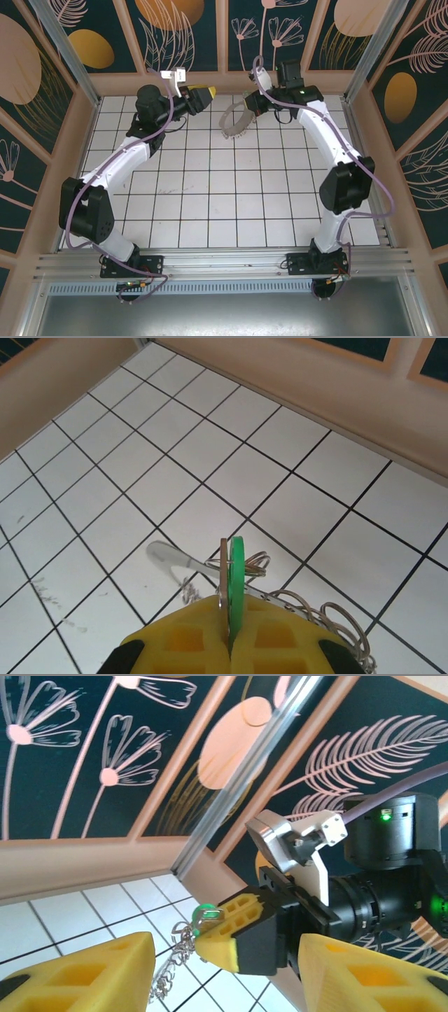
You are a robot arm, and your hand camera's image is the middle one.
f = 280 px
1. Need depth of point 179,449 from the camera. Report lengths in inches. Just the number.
19.4
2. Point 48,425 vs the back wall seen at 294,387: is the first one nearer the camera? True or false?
false
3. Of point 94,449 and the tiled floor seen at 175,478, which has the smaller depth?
tiled floor seen at 175,478
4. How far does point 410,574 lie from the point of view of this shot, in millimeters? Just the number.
325
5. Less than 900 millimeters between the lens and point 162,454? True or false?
true
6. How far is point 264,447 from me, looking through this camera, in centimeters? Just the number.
45.2
